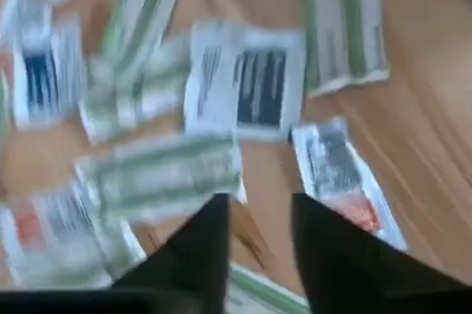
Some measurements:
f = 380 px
In the picture from the camera on the wrist, what's the up/down difference between the green-and-white strip seen at 342,4 and the gripper's direction line? Answer in centimetres. Tell me briefly.
=> Go 5.5 centimeters up.
Looking at the gripper, is the green-and-white strip seen at 342,4 off to its left or its right? Tell me briefly.
=> The answer is right.
If the hand keeps moving straight where it points, how far until the fingertips are level with the green-and-white strip seen at 342,4? Answer in centimetres. Tell me briefly.
=> 8.5 centimeters ahead.
